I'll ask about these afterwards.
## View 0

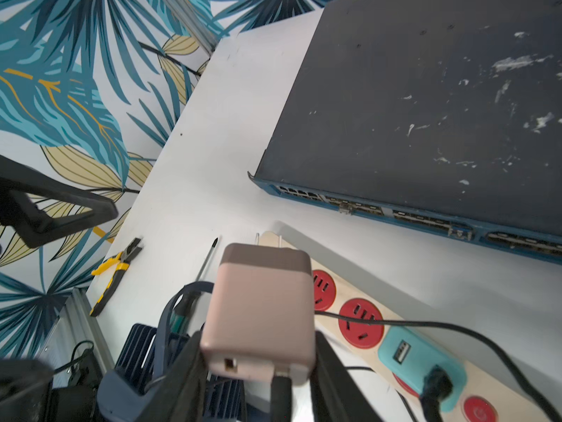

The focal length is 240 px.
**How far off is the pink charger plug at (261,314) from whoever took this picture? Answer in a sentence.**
The picture puts the pink charger plug at (261,314) at a depth of 8.5cm.

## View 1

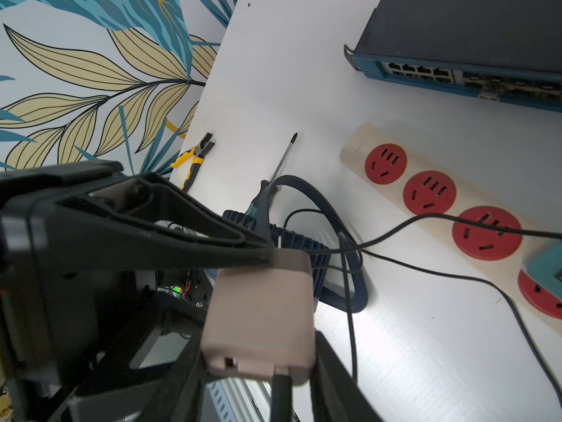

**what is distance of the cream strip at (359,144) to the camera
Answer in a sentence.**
The cream strip at (359,144) appears at a camera distance of 25.8cm.

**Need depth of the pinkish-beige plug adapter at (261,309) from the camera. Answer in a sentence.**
From where the picture was taken, the pinkish-beige plug adapter at (261,309) is about 8.5cm away.

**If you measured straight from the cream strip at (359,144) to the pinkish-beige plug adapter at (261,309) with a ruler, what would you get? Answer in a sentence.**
The real-world distance between the cream strip at (359,144) and the pinkish-beige plug adapter at (261,309) is approximately 21.8cm.

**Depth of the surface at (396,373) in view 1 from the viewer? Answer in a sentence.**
By my estimate, the surface at (396,373) in view 1 is 23.9cm from the camera.

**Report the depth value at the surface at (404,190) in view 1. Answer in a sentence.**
The distance from the camera to the surface at (404,190) in view 1 comes out to 22.6cm.

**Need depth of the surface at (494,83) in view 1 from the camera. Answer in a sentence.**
By my estimate, the surface at (494,83) in view 1 is 20.2cm from the camera.

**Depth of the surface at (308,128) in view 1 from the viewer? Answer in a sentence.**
By my estimate, the surface at (308,128) in view 1 is 33.8cm from the camera.

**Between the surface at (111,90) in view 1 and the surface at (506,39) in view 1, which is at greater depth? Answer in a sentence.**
Between the surface at (111,90) in view 1 and the surface at (506,39) in view 1, the greater distance from the camera belongs to the surface at (111,90) in view 1.

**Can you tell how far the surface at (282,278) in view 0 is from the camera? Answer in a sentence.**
The distance from the camera to the surface at (282,278) in view 0 comes out to 9.7cm.

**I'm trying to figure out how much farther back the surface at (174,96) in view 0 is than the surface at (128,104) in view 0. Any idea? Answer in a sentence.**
The distance from the camera to the surface at (174,96) in view 0 exceeds that to the surface at (128,104) in view 0 by 8.7cm.

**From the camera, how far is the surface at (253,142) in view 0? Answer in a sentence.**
The picture puts the surface at (253,142) in view 0 at a depth of 41.1cm.

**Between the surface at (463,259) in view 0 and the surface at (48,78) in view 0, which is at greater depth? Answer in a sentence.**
Seen from the camera, of the surface at (463,259) in view 0 and the surface at (48,78) in view 0 the further one is the surface at (48,78) in view 0.

